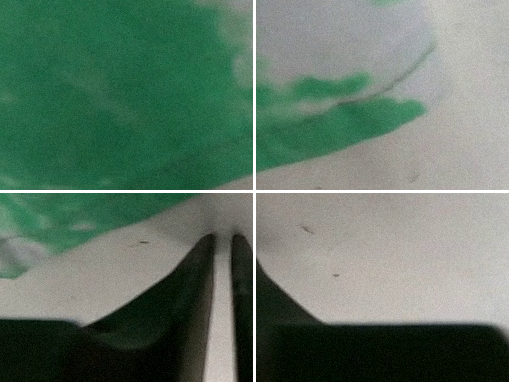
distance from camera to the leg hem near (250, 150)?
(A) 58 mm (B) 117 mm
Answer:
B
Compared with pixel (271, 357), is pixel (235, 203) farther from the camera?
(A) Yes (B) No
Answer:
A
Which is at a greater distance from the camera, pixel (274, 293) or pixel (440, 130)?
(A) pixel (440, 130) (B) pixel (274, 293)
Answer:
A
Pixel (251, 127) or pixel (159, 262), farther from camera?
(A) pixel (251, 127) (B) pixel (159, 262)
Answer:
B
